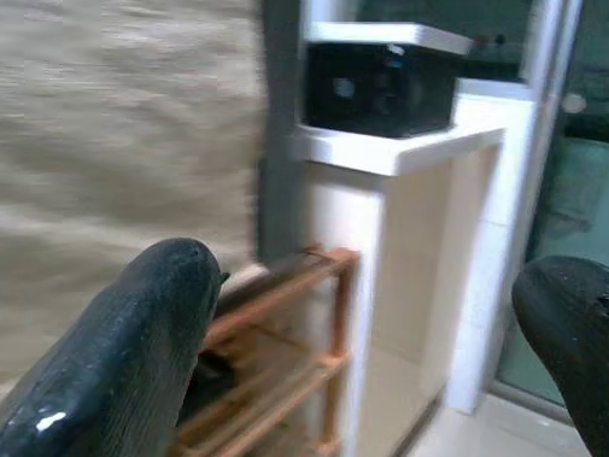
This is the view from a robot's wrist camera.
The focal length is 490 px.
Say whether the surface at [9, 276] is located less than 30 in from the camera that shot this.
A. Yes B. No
A
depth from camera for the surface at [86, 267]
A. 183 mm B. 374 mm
B
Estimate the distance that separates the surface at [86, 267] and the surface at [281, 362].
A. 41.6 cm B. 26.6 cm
A
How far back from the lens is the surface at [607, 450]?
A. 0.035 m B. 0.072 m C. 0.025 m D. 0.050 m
B
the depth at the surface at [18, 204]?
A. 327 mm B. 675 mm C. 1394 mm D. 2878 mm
A
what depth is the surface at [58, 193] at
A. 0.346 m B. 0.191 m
A
